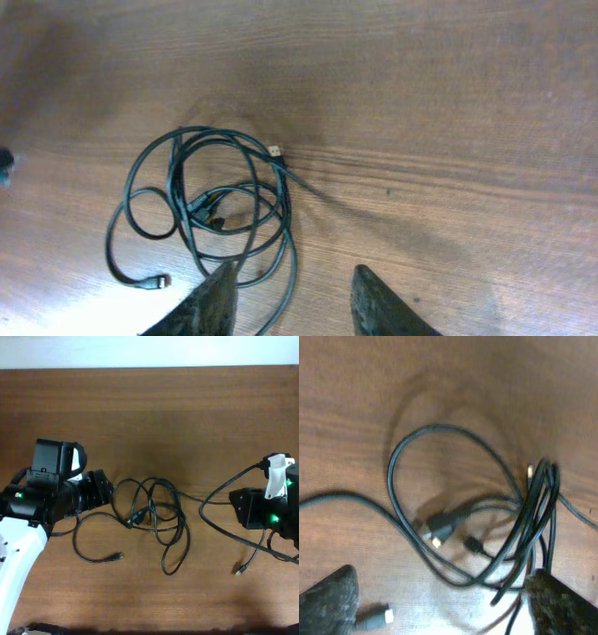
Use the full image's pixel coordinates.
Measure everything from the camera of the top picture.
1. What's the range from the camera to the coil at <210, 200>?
It's roughly 37.1 centimeters from the lens.
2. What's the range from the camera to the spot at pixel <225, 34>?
It's roughly 43.6 centimeters from the lens.
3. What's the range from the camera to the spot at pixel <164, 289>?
It's roughly 36.9 centimeters from the lens.
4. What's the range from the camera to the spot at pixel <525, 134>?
It's roughly 26.3 centimeters from the lens.
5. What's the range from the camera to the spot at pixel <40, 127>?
It's roughly 56.8 centimeters from the lens.
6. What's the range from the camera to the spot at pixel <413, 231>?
It's roughly 27.9 centimeters from the lens.
